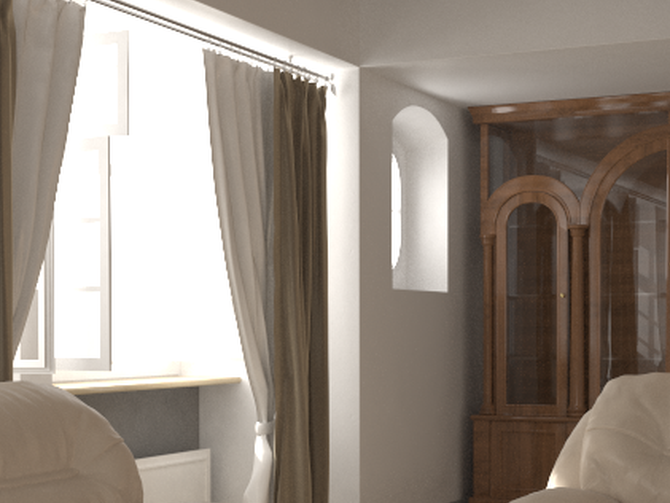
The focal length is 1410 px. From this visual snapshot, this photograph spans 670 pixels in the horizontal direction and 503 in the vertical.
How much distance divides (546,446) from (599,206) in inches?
53.5

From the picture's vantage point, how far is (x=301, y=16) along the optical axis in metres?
6.33

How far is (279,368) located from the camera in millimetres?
6293

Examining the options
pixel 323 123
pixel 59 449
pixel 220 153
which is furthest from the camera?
pixel 323 123

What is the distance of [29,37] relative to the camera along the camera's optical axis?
191 inches

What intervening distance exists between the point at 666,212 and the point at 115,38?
3387 mm

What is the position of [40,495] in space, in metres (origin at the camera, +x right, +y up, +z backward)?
(-0.73, -0.60, -3.44)

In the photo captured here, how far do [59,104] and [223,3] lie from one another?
101 centimetres

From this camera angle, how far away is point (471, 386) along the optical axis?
827cm

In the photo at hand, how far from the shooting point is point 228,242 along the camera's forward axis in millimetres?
6045

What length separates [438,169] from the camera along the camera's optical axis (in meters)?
8.00

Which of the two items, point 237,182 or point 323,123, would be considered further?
point 323,123

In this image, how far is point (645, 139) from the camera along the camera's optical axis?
774 cm

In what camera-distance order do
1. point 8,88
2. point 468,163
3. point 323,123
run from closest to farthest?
point 8,88
point 323,123
point 468,163

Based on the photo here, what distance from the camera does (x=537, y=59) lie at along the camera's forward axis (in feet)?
22.1

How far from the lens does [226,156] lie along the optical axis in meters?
6.09

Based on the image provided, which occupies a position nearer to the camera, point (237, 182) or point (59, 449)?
point (59, 449)

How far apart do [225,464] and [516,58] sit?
2.45m

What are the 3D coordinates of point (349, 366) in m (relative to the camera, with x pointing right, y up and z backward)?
(0.07, -0.56, -6.84)

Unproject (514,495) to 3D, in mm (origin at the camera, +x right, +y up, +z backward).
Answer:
(1014, -1376, -7895)

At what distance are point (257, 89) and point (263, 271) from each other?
0.80 metres

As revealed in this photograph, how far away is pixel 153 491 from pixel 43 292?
5.69ft

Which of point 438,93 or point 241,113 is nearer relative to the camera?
point 241,113
